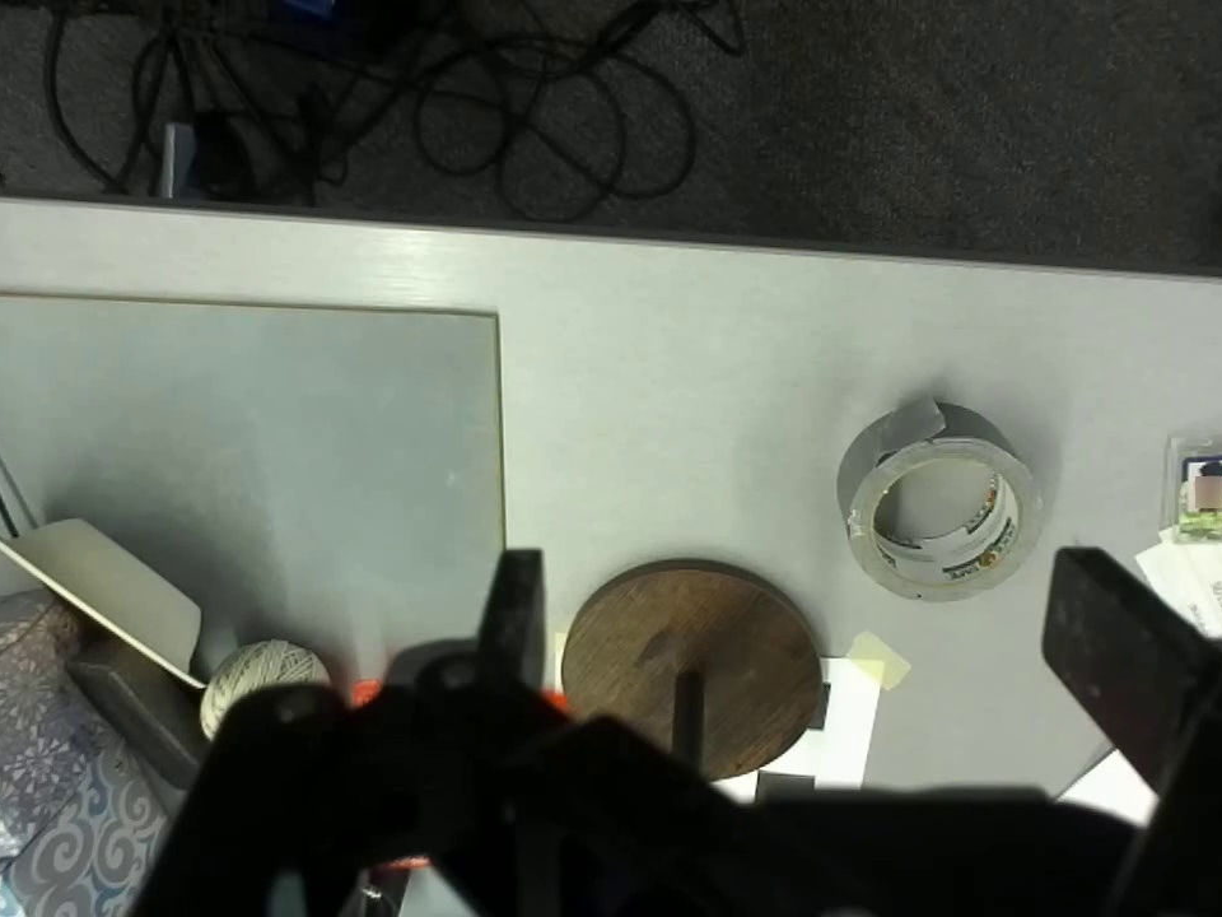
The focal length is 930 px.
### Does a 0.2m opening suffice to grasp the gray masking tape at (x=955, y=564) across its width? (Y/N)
Y.

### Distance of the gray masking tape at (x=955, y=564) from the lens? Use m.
Approx. 0.533m.

